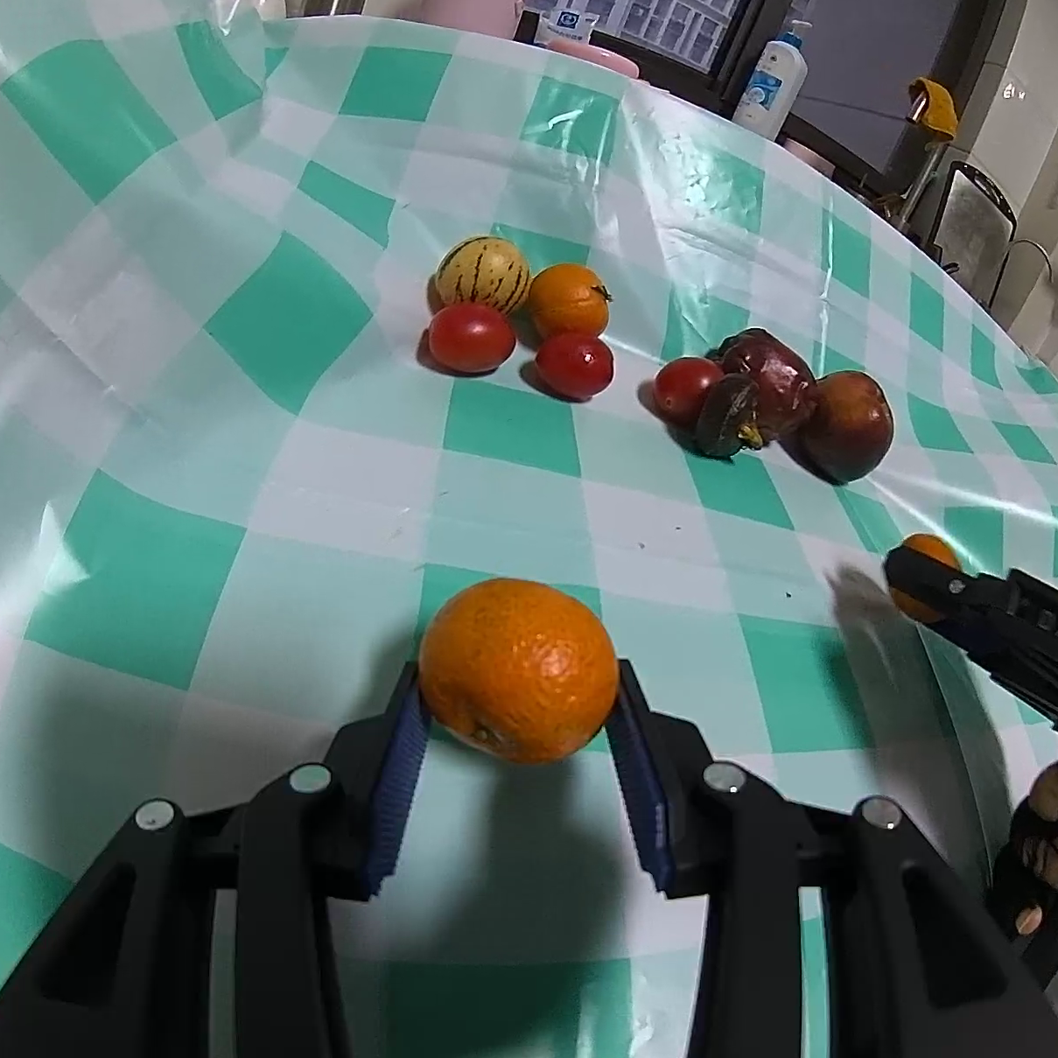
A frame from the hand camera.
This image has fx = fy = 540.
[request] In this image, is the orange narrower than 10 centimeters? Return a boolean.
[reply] true
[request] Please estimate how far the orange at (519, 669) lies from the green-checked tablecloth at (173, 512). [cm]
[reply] 12.2 centimeters or so.
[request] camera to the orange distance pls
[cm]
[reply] Around 9.6 centimeters.
